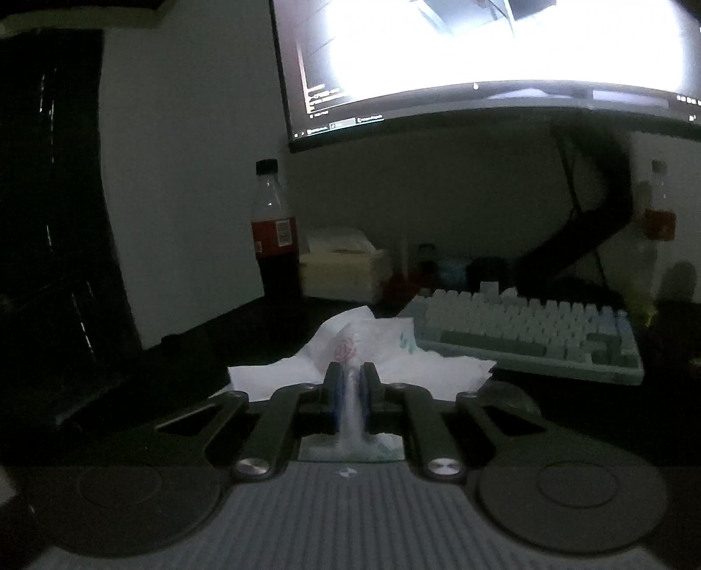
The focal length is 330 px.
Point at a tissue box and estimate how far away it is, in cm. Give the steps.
Location: (346, 276)
Edges: (345, 252), (347, 300)
Span in pixels = √((347 − 345)² + (300 − 252)²) = 48 px
Physical span ≈ 8.0 cm
Distance from the camera = focal length × physical span / span in pixels = 330 × 8.0 / 48 = 55.0 cm
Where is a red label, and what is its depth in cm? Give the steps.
Location: (274, 236)
Edges: (253, 240), (296, 235)
Span in pixels = √((296 − 253)² + (240 − 235)²) = 43 px
Physical span ≈ 5.7 cm
Distance from the camera = focal length × physical span / span in pixels = 330 × 5.7 / 43 = 43.7 cm
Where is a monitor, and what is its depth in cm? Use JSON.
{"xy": [359, 64], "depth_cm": 31.4}
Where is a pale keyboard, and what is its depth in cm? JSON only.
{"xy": [578, 341], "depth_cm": 28.6}
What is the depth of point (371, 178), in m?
0.63
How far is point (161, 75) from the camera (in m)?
0.88
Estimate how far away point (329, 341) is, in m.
0.16
